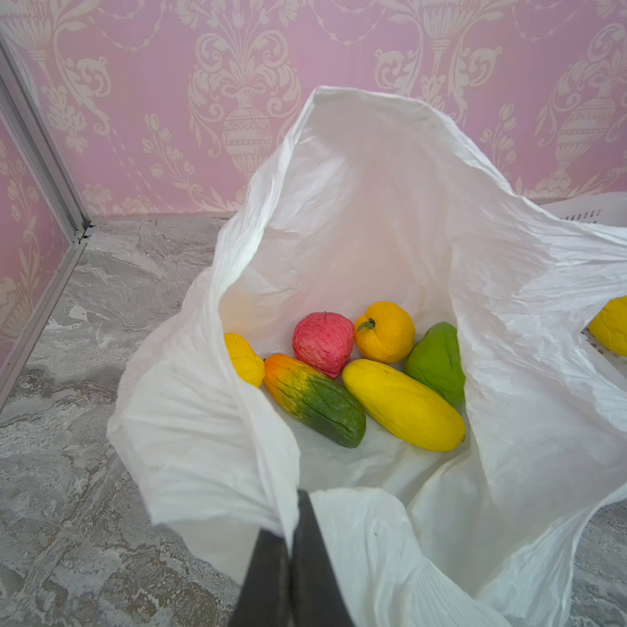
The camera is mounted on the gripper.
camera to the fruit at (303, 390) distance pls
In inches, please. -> 13.2 in
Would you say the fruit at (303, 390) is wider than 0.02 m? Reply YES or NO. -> YES
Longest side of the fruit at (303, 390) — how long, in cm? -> 11.2 cm
